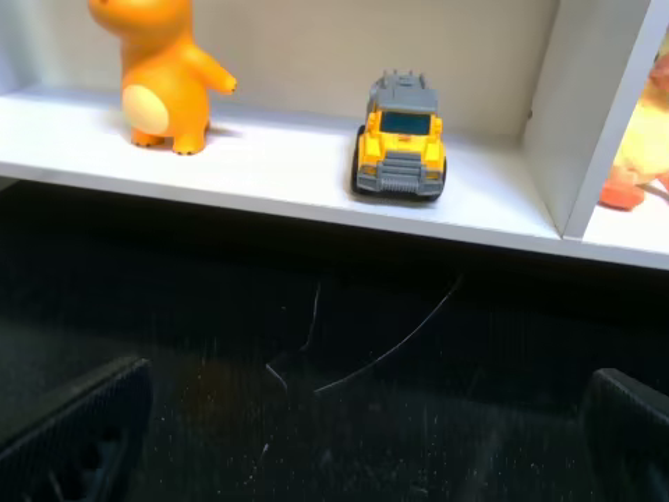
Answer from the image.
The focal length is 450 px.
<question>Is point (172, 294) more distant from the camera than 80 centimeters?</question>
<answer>No</answer>
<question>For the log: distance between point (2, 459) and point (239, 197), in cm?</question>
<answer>25.8</answer>
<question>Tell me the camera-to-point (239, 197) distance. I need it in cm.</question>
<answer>31.1</answer>
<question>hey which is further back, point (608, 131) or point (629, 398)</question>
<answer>point (608, 131)</answer>
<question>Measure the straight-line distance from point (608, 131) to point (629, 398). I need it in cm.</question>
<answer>21.3</answer>
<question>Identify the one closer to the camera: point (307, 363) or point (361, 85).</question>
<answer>point (307, 363)</answer>
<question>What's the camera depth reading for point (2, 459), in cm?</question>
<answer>6.2</answer>
